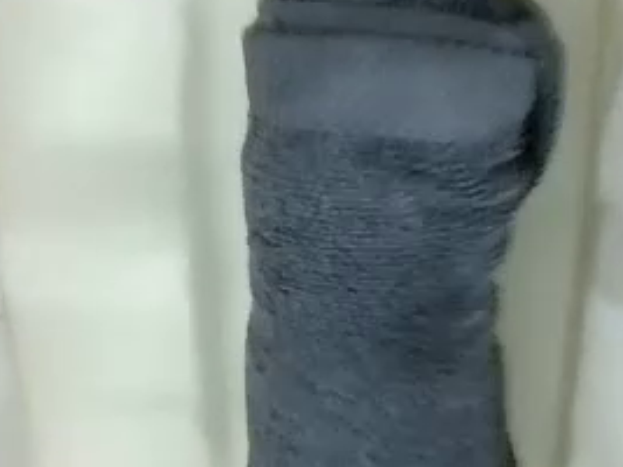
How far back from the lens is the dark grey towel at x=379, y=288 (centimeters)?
19.9 centimeters
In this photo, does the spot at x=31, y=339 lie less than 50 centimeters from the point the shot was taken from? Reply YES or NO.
YES
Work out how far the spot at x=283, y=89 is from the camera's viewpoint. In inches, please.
7.5 inches
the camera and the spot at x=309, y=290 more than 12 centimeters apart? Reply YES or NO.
YES
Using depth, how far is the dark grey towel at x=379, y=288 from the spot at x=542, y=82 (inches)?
2.4 inches
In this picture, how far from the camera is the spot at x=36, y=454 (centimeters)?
29.7 centimeters
